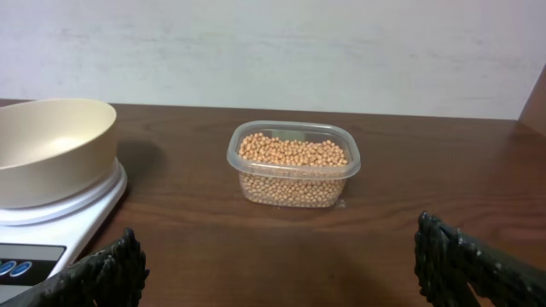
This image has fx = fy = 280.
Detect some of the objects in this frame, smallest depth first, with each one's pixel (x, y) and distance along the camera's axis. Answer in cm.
- white kitchen scale: [37, 243], 26.5 cm
- clear plastic container: [260, 182], 32.5 cm
- beige bowl: [51, 149], 36.2 cm

